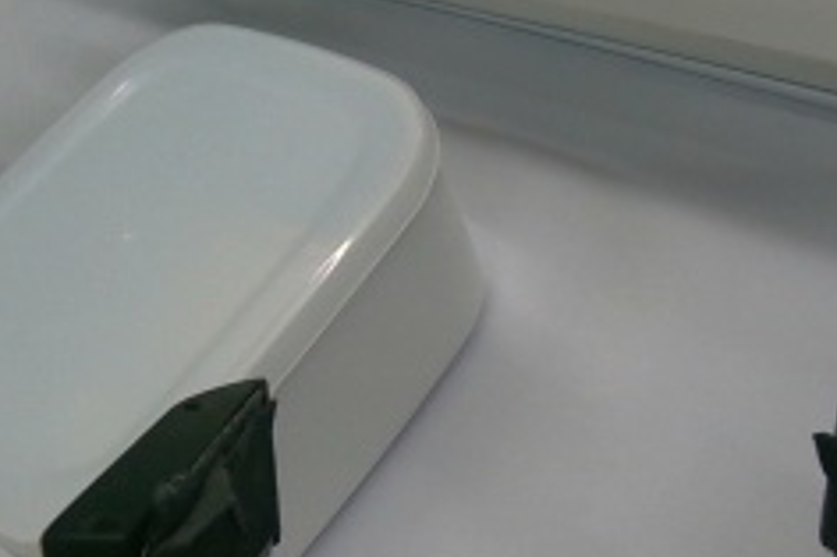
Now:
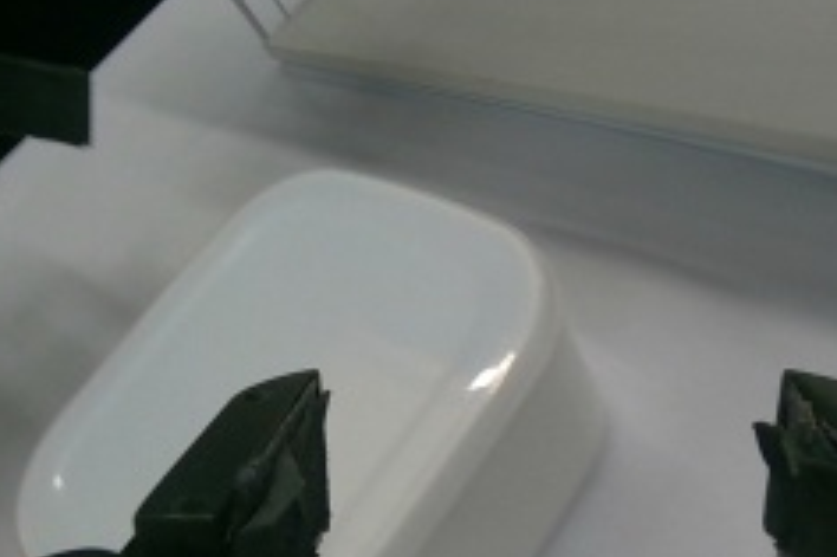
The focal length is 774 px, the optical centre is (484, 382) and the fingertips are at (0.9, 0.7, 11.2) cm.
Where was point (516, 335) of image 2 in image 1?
[384, 190]
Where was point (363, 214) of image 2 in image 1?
[242, 74]
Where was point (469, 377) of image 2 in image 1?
[327, 241]
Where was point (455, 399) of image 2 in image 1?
[309, 263]
